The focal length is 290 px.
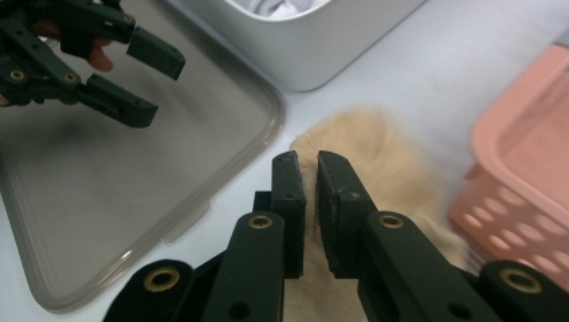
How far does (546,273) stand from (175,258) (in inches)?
8.27

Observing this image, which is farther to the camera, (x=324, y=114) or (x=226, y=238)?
(x=324, y=114)

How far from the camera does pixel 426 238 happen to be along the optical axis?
0.066 meters

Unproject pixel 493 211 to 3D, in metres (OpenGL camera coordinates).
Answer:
(0.096, -0.023, -0.132)

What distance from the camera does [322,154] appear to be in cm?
11.5

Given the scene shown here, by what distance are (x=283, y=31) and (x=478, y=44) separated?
15.9 centimetres

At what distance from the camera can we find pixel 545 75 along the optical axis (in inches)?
4.56

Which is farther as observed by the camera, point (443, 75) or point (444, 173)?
point (443, 75)

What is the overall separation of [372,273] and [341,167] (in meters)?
0.037

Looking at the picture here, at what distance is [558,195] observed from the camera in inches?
6.62

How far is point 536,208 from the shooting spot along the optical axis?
0.107m

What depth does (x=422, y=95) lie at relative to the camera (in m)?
0.217

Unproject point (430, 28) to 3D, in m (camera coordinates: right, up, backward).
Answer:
(0.123, 0.111, -0.241)

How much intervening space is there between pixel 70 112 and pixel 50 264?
149 mm

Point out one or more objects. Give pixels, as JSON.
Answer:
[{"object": "beige sock", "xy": [375, 152]}]

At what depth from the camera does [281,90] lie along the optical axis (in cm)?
24.7

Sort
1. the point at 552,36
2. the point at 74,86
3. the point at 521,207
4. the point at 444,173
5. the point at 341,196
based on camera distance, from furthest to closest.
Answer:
the point at 552,36 → the point at 444,173 → the point at 74,86 → the point at 521,207 → the point at 341,196

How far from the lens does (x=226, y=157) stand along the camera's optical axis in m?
0.229
